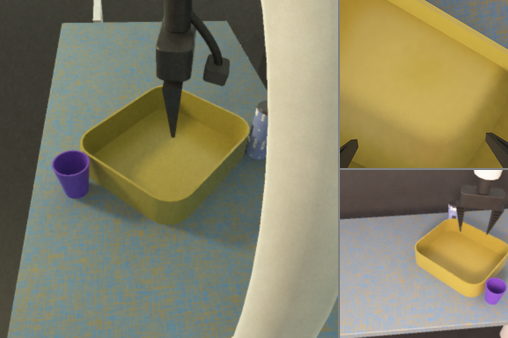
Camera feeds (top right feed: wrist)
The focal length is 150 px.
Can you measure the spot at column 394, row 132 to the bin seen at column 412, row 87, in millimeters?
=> 84
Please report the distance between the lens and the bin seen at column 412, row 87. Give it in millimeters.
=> 240
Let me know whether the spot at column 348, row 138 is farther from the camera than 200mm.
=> yes
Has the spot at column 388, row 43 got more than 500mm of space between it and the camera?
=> no
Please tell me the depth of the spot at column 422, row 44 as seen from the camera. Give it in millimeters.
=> 229
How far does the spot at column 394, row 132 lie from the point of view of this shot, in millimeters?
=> 253
